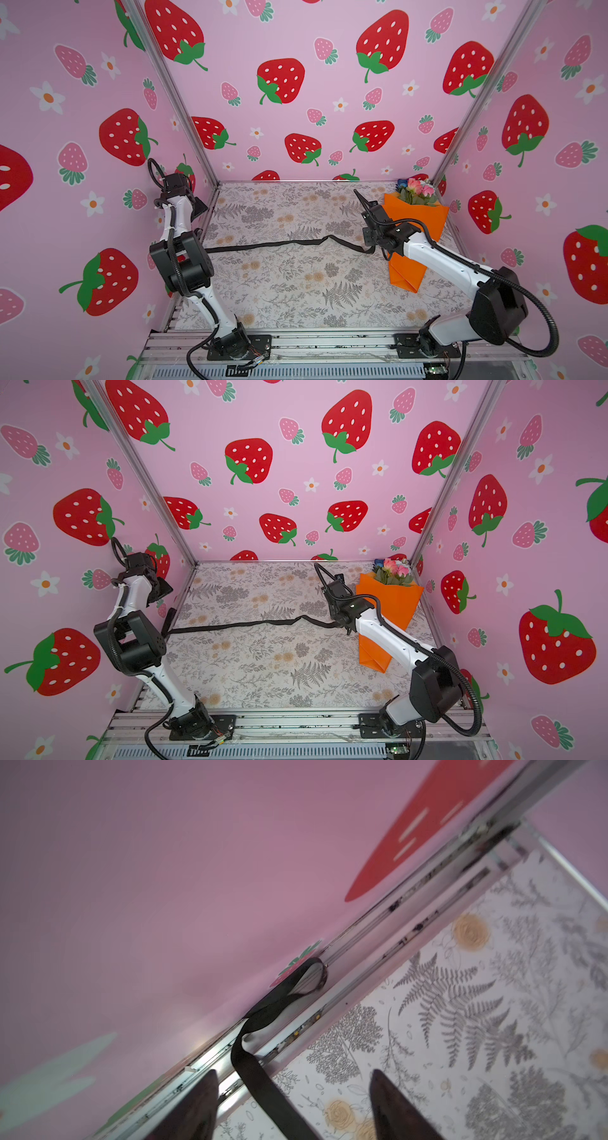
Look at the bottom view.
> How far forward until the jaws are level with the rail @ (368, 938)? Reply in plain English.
The axial distance from the jaws to the rail @ (368, 938) is 20.3 centimeters.
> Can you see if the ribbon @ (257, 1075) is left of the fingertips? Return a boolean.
True
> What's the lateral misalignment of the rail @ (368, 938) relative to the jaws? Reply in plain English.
Compared with the fingertips, the rail @ (368, 938) sits off to the side by 10.0 centimeters to the right.
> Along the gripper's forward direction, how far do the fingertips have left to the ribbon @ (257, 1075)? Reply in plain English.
The ribbon @ (257, 1075) lies ahead of the gripper tips, along the gripper axis, by 9.5 centimeters.
